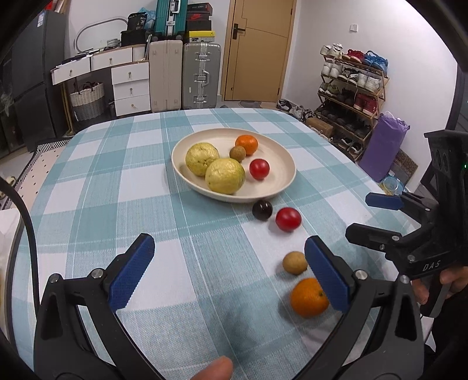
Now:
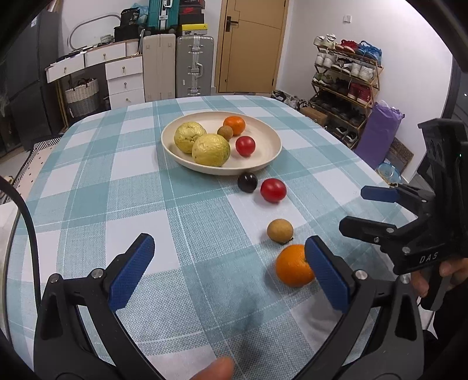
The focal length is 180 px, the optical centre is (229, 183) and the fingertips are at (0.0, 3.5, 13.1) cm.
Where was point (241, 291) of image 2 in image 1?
[256, 321]
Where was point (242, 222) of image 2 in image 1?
[257, 253]
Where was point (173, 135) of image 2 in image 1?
[184, 155]
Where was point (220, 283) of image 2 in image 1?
[236, 315]
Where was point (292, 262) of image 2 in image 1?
[308, 296]
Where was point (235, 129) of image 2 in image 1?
[247, 149]
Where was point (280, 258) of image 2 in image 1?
[295, 291]
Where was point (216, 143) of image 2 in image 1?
[231, 169]
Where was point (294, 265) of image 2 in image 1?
[310, 299]
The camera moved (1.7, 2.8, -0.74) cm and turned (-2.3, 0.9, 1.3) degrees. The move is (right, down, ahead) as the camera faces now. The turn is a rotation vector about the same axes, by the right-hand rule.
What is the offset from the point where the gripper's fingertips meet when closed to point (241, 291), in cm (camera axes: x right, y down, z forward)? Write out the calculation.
Same point in image 1: (256, 321)
Lens distortion: too large to triangulate
Depth ~ 15.3 cm
Right of the camera ~ 1.2 cm
Down from the camera ~ 10.6 cm
Offset = (right, down, depth) - fingertips = (1.2, 10.6, 15.3) - (0.0, 3.5, 13.1) = (1.2, 7.1, 2.2) cm
Would closing now pinch that exact spot? no
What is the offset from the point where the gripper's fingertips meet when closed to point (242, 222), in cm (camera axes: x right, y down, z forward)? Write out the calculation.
Same point in image 1: (257, 253)
Lens distortion: too large to triangulate
Depth ~ 21.6 cm
Right of the camera = (x - centre x) * depth / focal length = (242 - 229) * 21.6 / 180 = 1.6 cm
Down from the camera = (y - centre y) * depth / focal length = (222 - 183) * 21.6 / 180 = 4.7 cm
Offset = (right, down, depth) - fingertips = (1.6, 4.7, 21.6) - (0.0, 3.5, 13.1) = (1.6, 1.2, 8.5) cm
Would closing now pinch that exact spot? no
